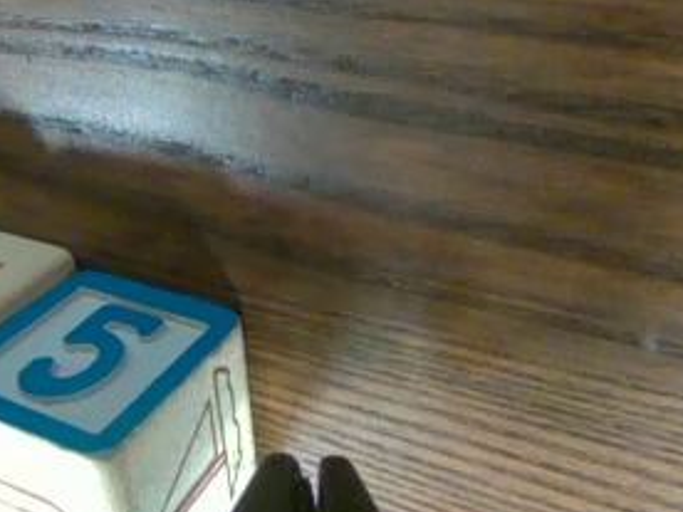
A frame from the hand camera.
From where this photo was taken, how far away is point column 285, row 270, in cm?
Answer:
That's 10.3 centimeters.
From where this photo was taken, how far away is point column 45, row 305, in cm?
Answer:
That's 11.1 centimeters.
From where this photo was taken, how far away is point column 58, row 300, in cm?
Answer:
That's 11.3 centimeters.
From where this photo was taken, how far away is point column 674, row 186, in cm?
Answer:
That's 7.6 centimeters.
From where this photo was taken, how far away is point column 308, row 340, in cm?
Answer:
That's 10.7 centimeters.
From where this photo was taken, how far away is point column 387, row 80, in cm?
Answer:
That's 8.4 centimeters.
